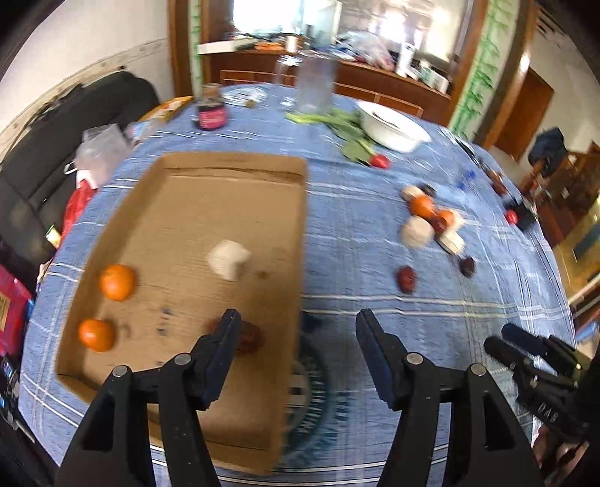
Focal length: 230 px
As for the dark jar at pixel (212, 112) and the dark red fruit at pixel (249, 337), the farther away is the dark jar.
The camera sees the shallow cardboard tray at pixel (180, 176) at a depth of 0.281 m.
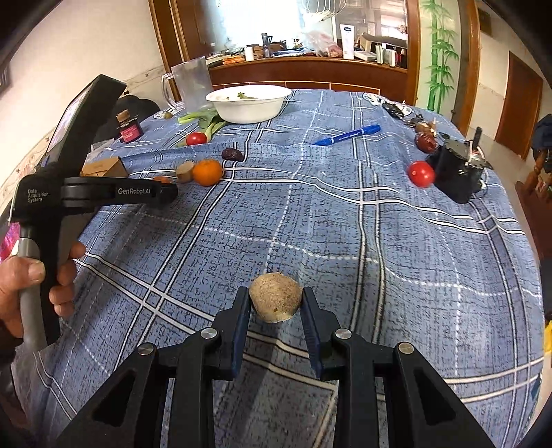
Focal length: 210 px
As for the spot at (159, 357) and the tan round cake at pixel (275, 296), the farther away is the tan round cake at pixel (275, 296).
The camera sees the spot at (221, 184) at a depth of 0.225 m.
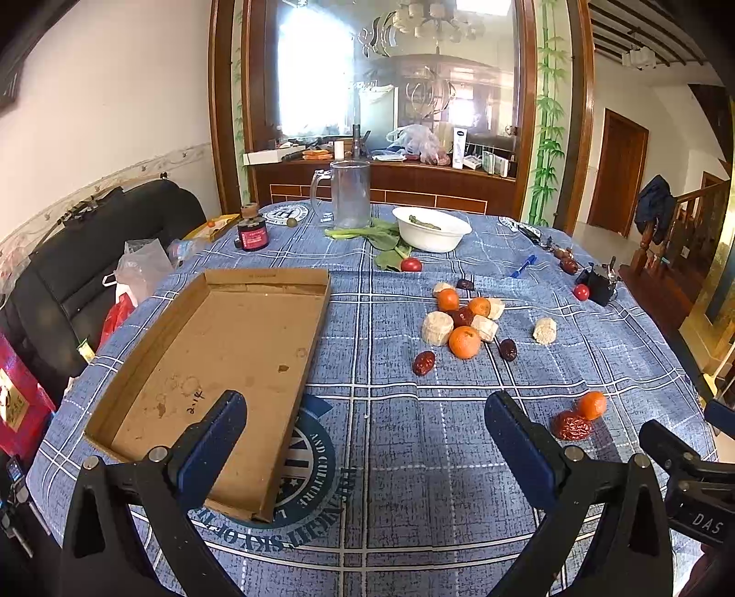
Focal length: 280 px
As for the spot at (141, 425) and the shallow brown cardboard tray at pixel (221, 358), the farther away is the shallow brown cardboard tray at pixel (221, 358).
The camera sees the spot at (406, 368) at a depth of 0.281 m.
